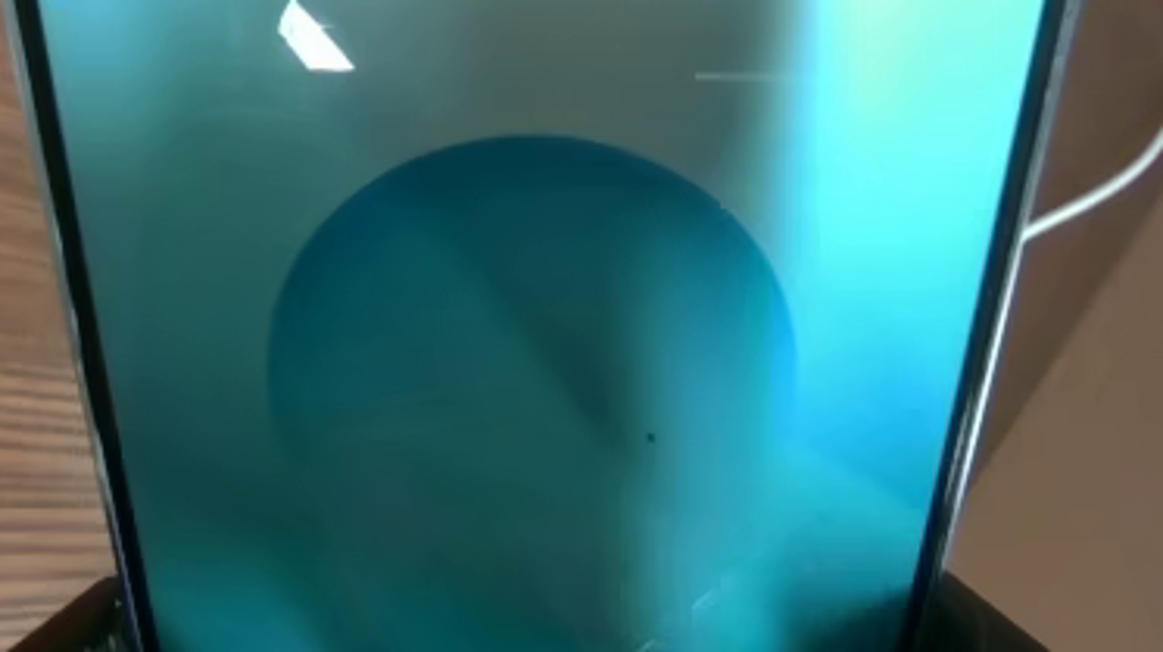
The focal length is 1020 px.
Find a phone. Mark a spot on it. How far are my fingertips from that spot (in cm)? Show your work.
Where the fingertips would meet: at (512, 632), depth: about 9.5 cm
Phone: at (537, 20), depth: about 6.8 cm
Forward = object depth - fingertip depth = 6.8 - 9.5 = -2.7 cm
Right of the fingertips: about 0.2 cm
Down from the fingertips: about -5.1 cm
Straight-line distance = sqrt(forward^2 + right^2 + down^2) = sqrt((-2.7)^2 + 0.2^2 + (-5.1)^2) = 5.8 cm
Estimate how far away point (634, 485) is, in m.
0.082
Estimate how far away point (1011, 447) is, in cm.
79.7
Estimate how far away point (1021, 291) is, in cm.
66.8
